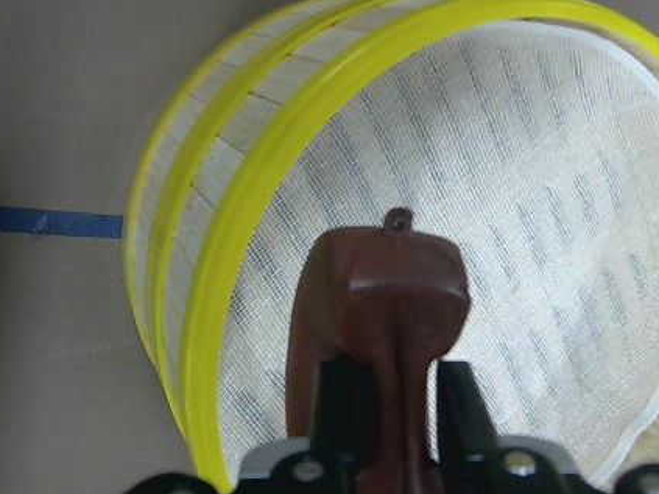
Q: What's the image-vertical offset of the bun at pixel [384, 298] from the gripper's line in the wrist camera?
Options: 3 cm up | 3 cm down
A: 3 cm up
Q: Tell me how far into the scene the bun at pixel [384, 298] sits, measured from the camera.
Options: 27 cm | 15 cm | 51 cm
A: 15 cm
